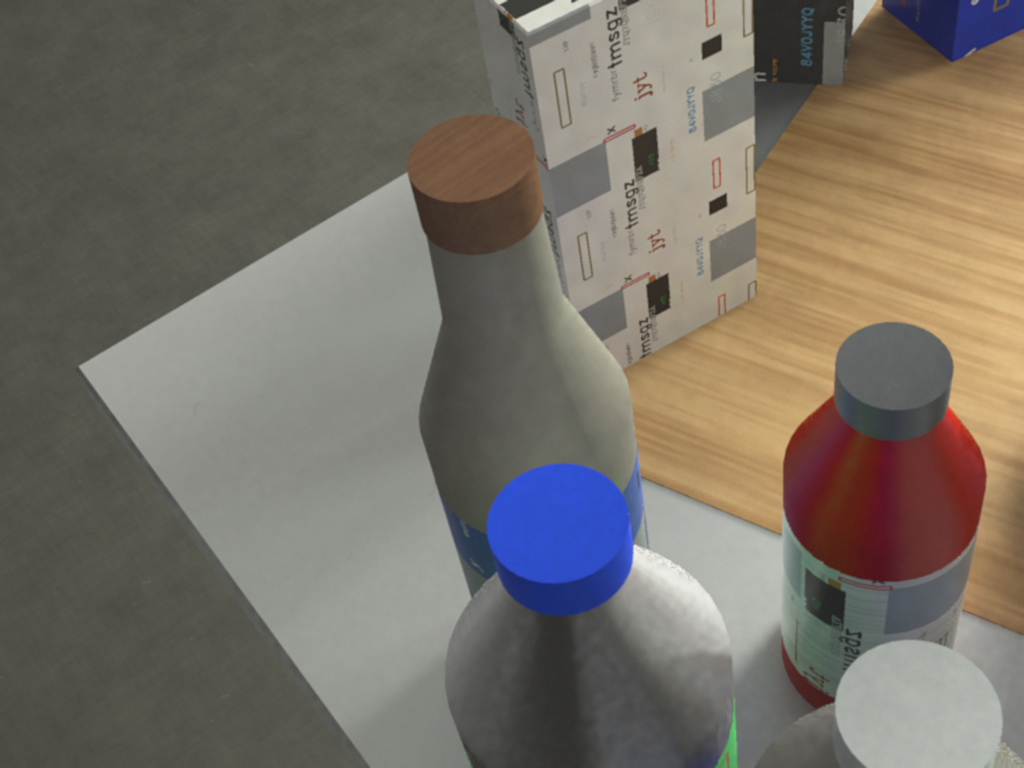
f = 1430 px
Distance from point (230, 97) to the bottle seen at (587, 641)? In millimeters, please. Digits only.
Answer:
1608
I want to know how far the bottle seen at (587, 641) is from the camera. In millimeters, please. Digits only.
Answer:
310
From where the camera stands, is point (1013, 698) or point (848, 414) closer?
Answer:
point (848, 414)
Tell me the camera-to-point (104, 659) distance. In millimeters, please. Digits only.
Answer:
1313
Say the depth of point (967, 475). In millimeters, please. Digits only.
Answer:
393
